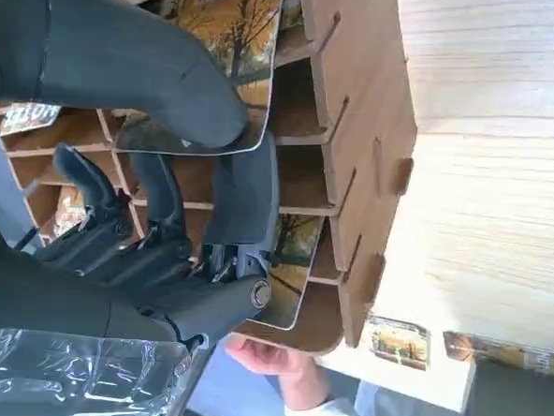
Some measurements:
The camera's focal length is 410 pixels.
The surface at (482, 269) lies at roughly 29.8 cm from the camera.
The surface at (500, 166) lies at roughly 22.9 cm from the camera.
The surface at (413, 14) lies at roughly 18.7 cm from the camera.
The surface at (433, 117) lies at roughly 22.2 cm from the camera.
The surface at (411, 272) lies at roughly 33.5 cm from the camera.
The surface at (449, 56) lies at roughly 19.5 cm from the camera.
